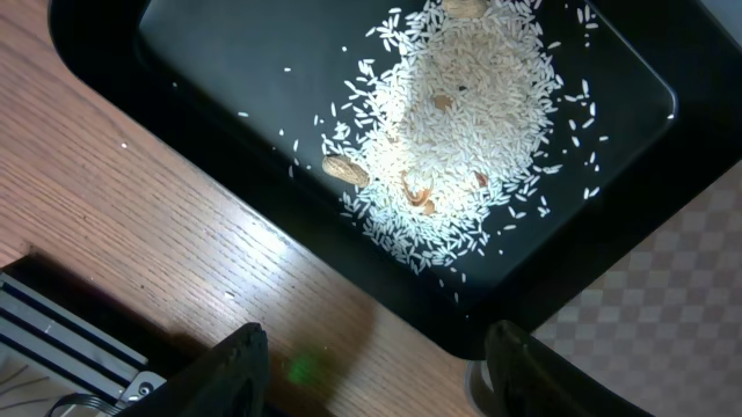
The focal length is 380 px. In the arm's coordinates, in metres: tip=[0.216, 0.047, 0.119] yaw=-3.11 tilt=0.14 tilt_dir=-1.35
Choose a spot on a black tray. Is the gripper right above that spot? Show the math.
Black tray: pixel (663, 156)
Spot straight below the gripper: (378, 198)
Gap right in the picture ≈ 0.150 m
Gap up in the picture ≈ 0.028 m
Picture right, in the arm's axes = (cos(yaw), sin(yaw)) = (cos(-3.11), sin(-3.11)) = (-1.000, -0.032)
Picture up, in the arm's axes = (-sin(yaw), cos(yaw)) = (0.032, -1.000)
Move = gap right × picture right + gap up × picture up = 0.150 × (-1.000, -0.032) + 0.028 × (0.032, -1.000) = (-0.149, -0.033) m
New position = tip + move = (0.216, 0.047) + (-0.149, -0.033) = (0.067, 0.014) m
Length of the move = √((-0.149)² + (-0.033)²) = 0.153 m
Lined up (within 0.02 m)? 0.153 ≥ 0.02, so no
